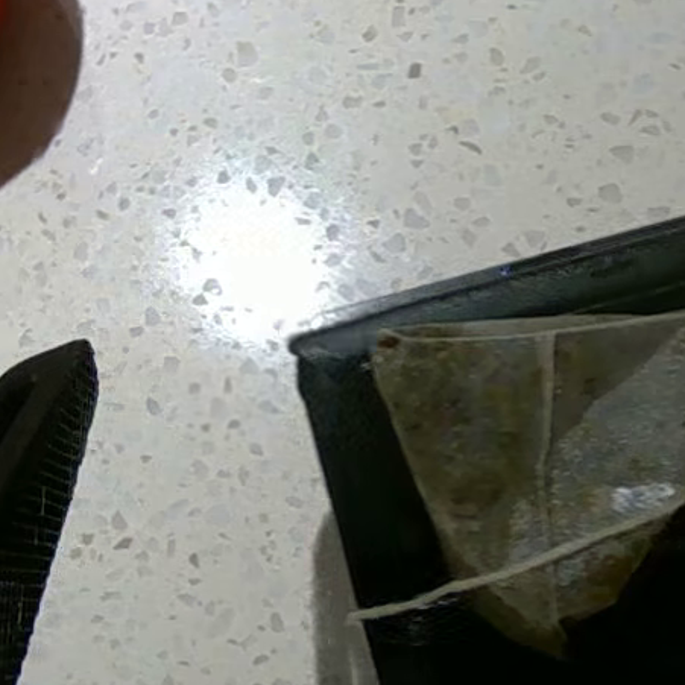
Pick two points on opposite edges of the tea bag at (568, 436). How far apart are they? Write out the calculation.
True span ≈ 3.6 cm
Edge pixels: (562, 316), (578, 618)
Apparent span = √((578 - 562)² + (618 - 316)²) = 302 px
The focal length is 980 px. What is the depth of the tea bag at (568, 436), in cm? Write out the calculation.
Depth = focal length × true span / apparent span = 980 × 3.6 / 302 = 11.7 cm
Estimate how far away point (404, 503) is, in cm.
12.1
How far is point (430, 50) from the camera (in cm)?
21.3
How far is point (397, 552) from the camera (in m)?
0.12
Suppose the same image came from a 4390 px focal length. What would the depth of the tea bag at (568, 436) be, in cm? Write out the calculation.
Depth = focal length × true span / apparent span = 4390 × 3.6 / 302 = 52.3 cm
